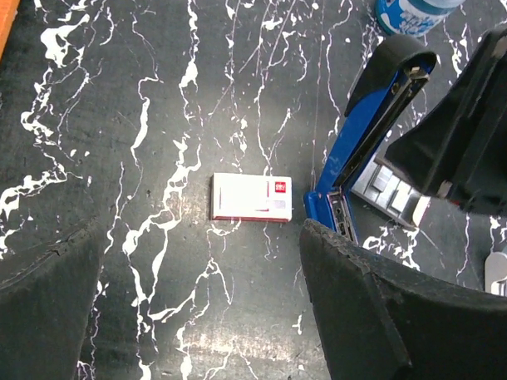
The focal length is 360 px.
The distance separating the blue-and-white round container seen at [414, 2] from the fingertips is 32.5 centimeters.
